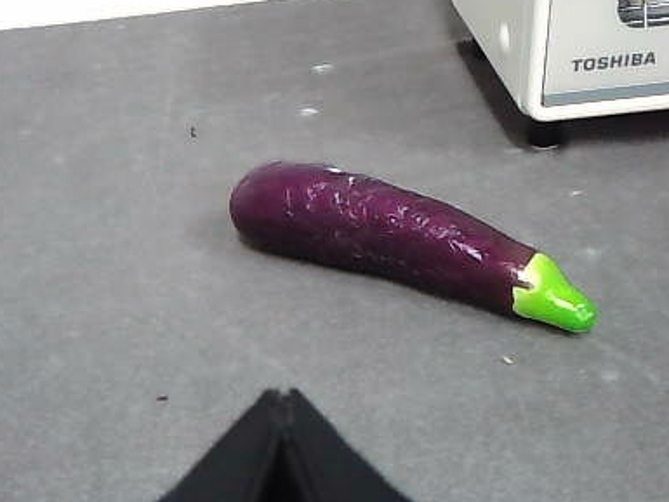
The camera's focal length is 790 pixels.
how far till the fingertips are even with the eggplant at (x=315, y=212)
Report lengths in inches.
roughly 9.0 inches
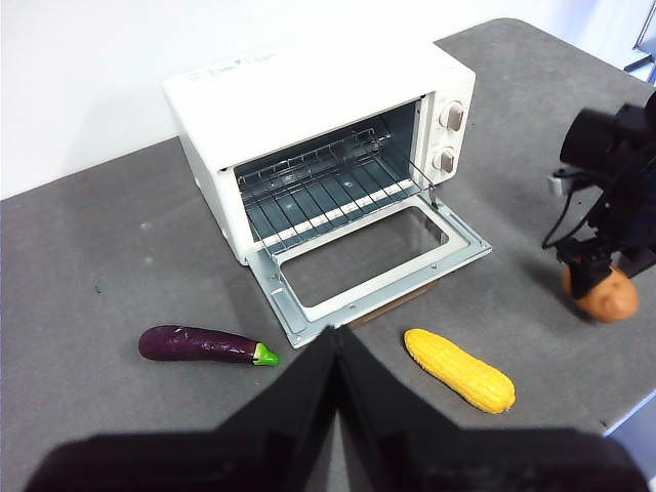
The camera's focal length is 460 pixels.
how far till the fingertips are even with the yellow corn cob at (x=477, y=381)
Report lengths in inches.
roughly 12.4 inches
